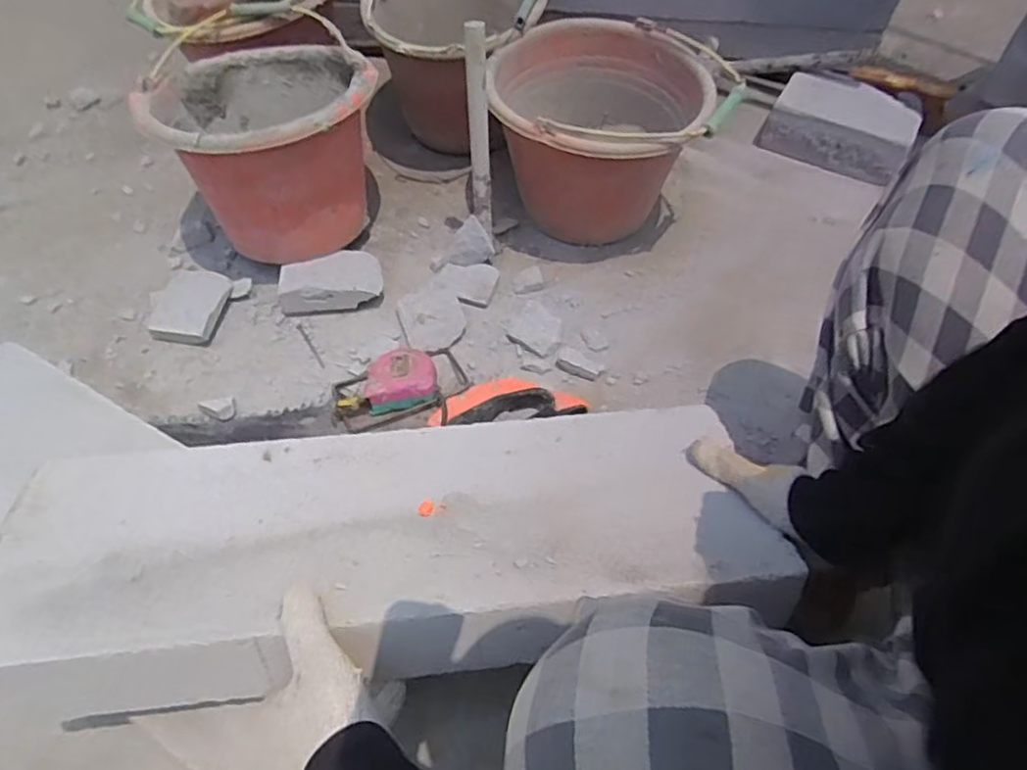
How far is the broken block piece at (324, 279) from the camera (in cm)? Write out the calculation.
Edge pixels: (277, 290), (383, 275)
Actual span ≈ 14.4 cm
Span in pixels = √((383 - 277)² + (290 - 275)²) = 107 px
Focal length ≈ 650 px
Distance = focal length × actual span / span in pixels = 650 × 14.4 / 107 = 87.5 cm
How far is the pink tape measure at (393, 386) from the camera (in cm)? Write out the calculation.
Edge pixels: (337, 399), (436, 370)
Actual span ≈ 12.3 cm
Span in pixels = √((436 - 337)² + (399 - 370)²) = 103 px
Distance = focal length × actual span / span in pixels = 650 × 12.3 / 103 = 77.6 cm
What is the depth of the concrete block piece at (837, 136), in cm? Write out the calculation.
Edge pixels: (775, 101), (914, 147)
Actual span ≈ 22.4 cm
Span in pixels = √((914 - 775)² + (147 - 101)²) = 146 px
Distance = focal length × actual span / span in pixels = 650 × 22.4 / 146 = 99.7 cm
